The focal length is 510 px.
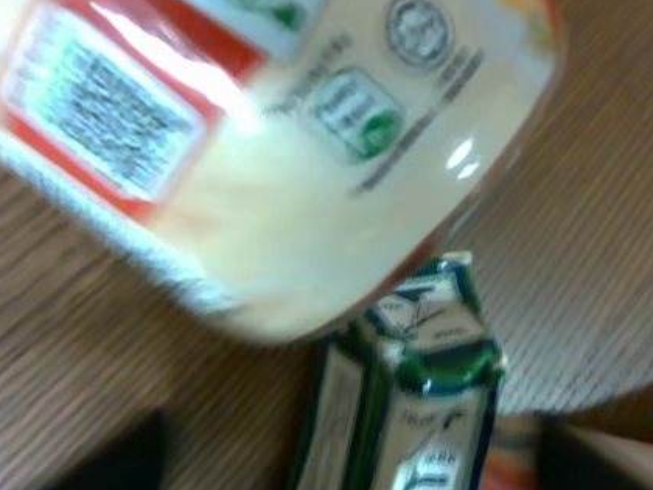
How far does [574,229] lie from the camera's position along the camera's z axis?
13.9 cm

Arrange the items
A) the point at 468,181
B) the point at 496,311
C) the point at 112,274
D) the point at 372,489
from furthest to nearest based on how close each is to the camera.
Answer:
the point at 496,311
the point at 112,274
the point at 372,489
the point at 468,181

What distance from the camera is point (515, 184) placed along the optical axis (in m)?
0.13

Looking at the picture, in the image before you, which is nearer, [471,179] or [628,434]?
[471,179]

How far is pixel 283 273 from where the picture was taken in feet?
0.18

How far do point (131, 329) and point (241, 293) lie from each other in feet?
0.19

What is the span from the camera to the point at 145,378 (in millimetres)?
104

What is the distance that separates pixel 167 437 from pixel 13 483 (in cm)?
2.8

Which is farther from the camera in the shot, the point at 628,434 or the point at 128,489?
the point at 628,434

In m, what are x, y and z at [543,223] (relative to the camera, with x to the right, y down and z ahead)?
(0.060, -0.006, 0.135)

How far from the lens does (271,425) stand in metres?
0.11

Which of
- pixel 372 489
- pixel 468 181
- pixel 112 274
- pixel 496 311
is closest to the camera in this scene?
pixel 468 181

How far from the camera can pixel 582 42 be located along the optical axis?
5.58 inches

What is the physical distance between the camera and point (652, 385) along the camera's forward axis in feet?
0.48

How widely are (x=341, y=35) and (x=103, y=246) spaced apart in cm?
7.1

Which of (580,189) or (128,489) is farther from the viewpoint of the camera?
(580,189)

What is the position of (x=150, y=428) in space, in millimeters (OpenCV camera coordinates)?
(-31, 33, 90)

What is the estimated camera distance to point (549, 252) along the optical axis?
13.6 cm

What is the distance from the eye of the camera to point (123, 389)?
0.10 m

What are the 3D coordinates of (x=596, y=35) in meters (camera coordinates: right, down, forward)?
(0.079, -0.062, 0.143)
